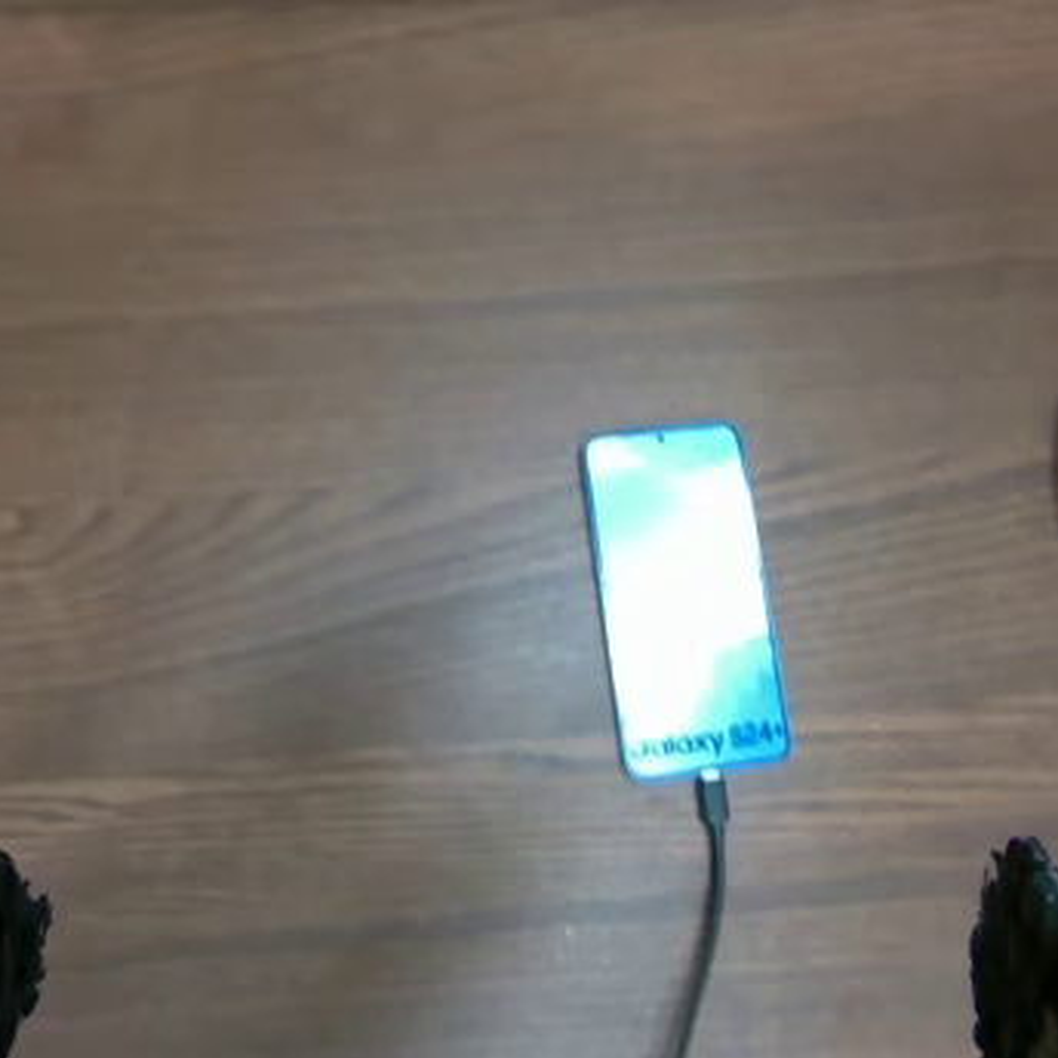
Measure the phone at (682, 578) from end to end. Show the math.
Real size ≈ 15.6 cm
Opposite edges: (661, 429), (709, 767)
Size in the image = √((709 − 661)² + (767 − 429)²) = 341 px
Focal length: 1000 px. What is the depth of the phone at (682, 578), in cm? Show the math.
Depth = focal length × real size / size in the image = 1000 × 15.6 / 341 = 45.7 cm
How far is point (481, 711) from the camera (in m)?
0.450
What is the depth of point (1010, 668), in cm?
46.8
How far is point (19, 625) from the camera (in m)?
0.445
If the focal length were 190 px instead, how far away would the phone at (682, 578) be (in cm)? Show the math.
Depth = focal length × real size / size in the image = 190 × 15.6 / 341 = 8.7 cm
